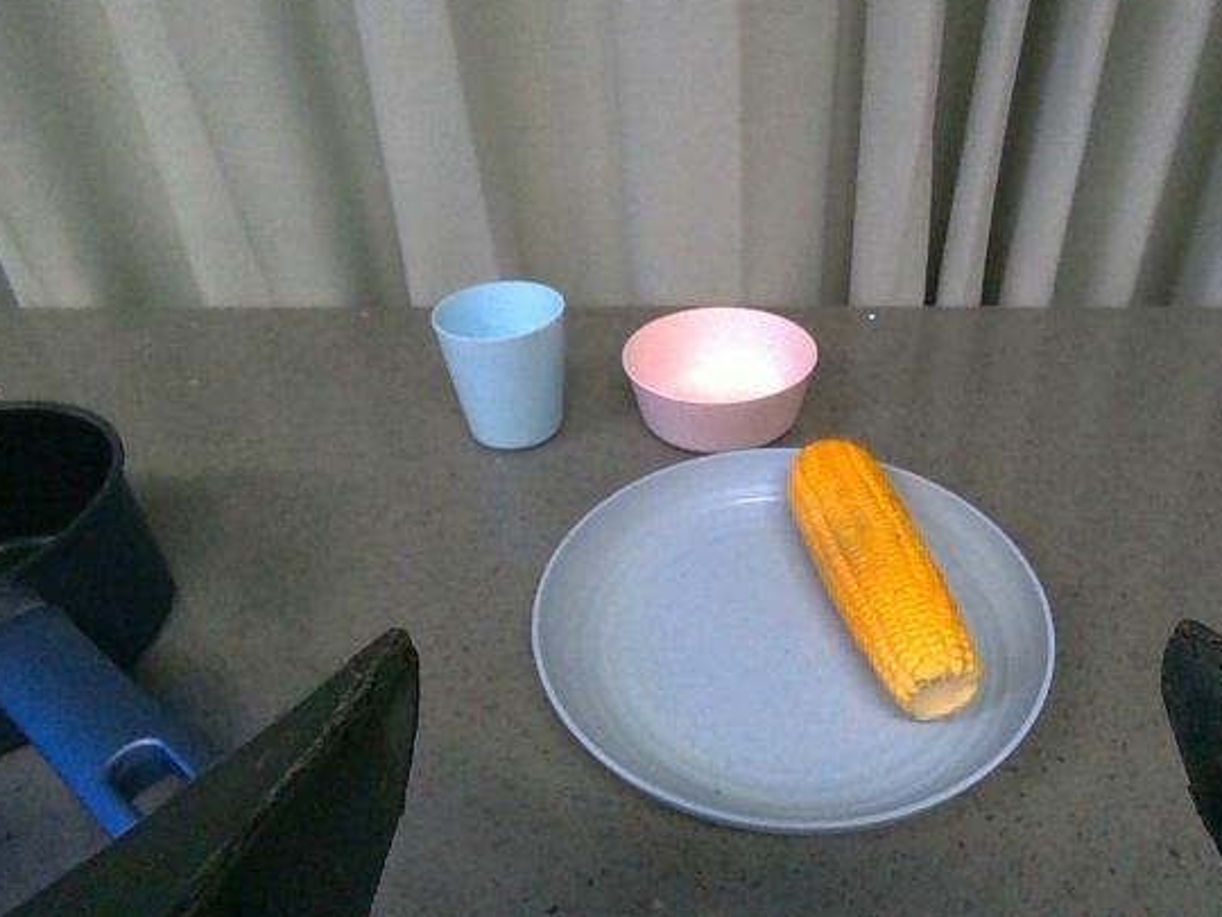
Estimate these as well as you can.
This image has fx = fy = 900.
### Which side of the image centre has room free of the corn, right or left?
left

### Would rotating the camera to the left push the corn further from the centre of view?
yes

